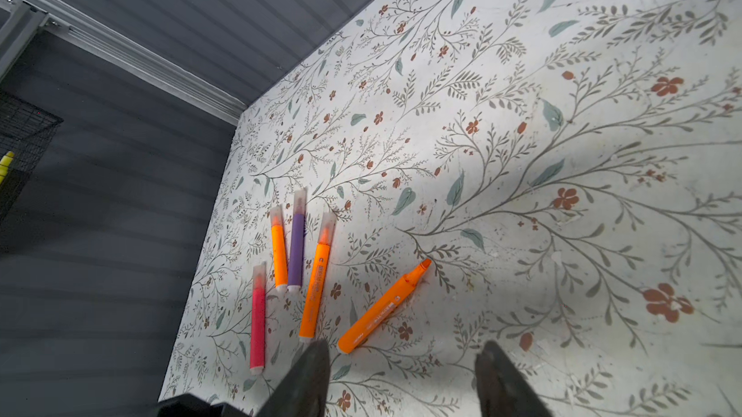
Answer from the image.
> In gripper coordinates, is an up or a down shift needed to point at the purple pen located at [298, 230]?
down
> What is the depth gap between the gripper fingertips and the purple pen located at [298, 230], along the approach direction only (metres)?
0.278 m
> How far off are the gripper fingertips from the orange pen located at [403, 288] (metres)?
0.171 m
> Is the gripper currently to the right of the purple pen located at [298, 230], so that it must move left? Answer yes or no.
yes
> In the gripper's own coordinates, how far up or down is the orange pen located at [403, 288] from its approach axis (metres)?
down by 0.105 m
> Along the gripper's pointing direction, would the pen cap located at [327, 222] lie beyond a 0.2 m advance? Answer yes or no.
yes
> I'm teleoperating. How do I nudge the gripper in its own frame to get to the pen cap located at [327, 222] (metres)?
left by 0.088 m, down by 0.115 m, forward by 0.248 m
